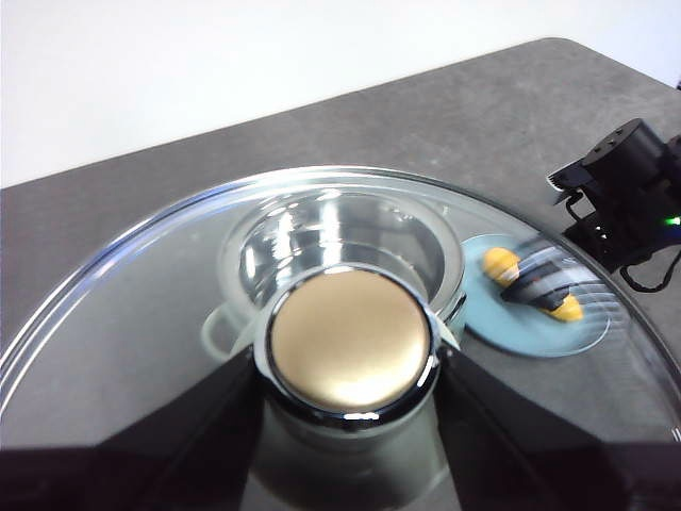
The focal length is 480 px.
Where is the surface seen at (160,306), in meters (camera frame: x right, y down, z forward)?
(-0.187, 0.050, 0.482)

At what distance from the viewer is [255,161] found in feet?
2.617

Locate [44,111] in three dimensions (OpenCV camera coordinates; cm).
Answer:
(-45.0, -21.4, 71.6)

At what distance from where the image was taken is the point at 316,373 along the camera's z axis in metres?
0.095

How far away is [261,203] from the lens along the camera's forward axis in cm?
21.1

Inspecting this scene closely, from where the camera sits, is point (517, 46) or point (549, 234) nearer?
point (549, 234)

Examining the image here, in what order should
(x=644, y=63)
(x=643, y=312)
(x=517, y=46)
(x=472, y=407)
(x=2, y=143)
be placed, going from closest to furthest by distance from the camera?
(x=472, y=407) < (x=643, y=312) < (x=2, y=143) < (x=517, y=46) < (x=644, y=63)

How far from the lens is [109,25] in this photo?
0.685 m

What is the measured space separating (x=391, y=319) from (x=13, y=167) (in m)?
0.844

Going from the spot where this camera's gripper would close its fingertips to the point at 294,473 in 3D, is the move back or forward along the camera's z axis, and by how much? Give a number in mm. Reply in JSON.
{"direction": "back", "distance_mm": 22}

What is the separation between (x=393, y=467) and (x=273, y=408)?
3.2 centimetres

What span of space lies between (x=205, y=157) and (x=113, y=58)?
19.1 cm

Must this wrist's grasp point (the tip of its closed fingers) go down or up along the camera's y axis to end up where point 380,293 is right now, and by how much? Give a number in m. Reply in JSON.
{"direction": "up", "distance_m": 0.018}

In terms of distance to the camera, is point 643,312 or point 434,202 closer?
point 643,312

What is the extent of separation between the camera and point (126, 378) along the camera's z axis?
20.20 inches

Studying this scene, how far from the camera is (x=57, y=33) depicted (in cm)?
65.9

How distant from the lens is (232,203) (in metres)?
0.207

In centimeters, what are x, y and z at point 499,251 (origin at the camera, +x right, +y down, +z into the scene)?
(18.5, -0.5, 59.1)

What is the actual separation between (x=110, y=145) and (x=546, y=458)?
872 mm

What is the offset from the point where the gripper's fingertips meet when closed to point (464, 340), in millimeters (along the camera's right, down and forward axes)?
(131, 68, 413)

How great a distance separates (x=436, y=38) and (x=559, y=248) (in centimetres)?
90.2

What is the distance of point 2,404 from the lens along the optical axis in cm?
15.8

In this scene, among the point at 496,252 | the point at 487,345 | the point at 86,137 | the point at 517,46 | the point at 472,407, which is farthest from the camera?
the point at 517,46

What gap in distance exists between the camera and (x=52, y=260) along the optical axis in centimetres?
64.9

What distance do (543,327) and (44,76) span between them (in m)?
0.745

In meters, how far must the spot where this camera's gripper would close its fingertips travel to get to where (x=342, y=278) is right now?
0.030

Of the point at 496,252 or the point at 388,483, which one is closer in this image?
the point at 388,483
